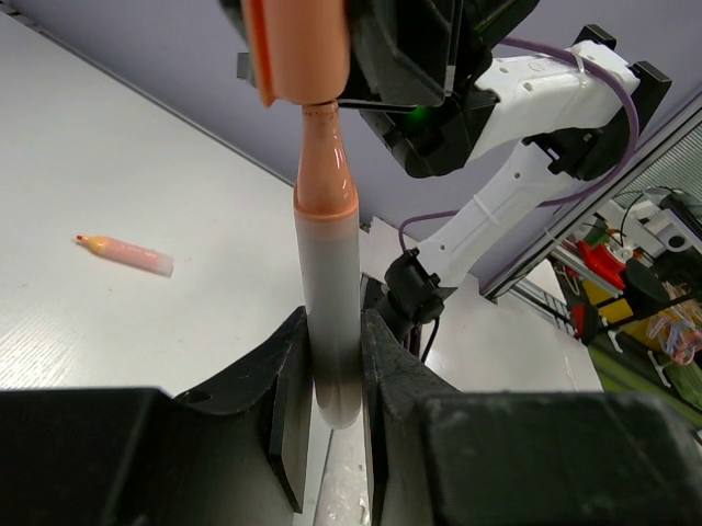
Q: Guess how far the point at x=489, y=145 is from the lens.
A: roughly 12.6 inches
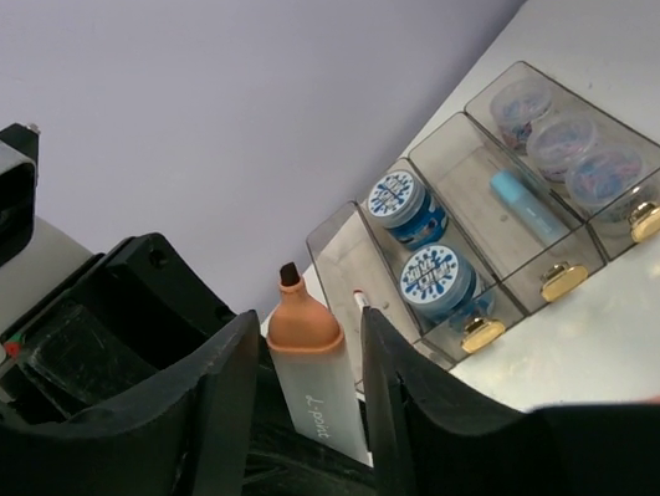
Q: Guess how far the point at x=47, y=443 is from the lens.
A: roughly 1.6 inches
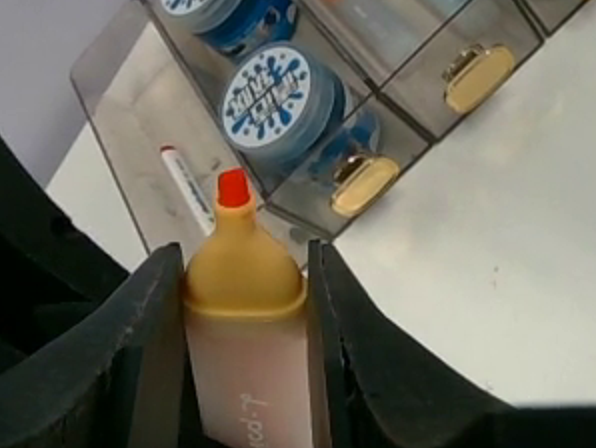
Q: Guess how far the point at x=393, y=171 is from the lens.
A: roughly 16.1 inches
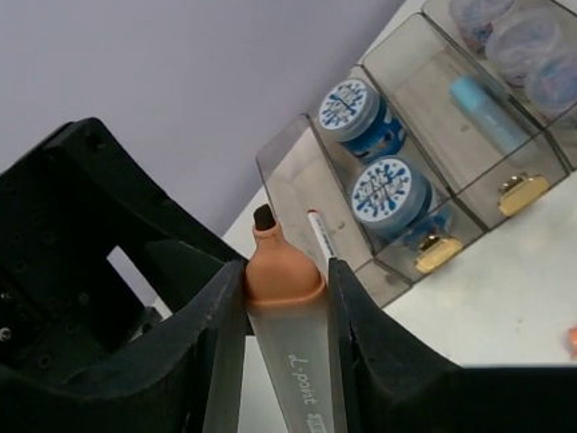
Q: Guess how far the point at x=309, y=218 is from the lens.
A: roughly 22.5 inches
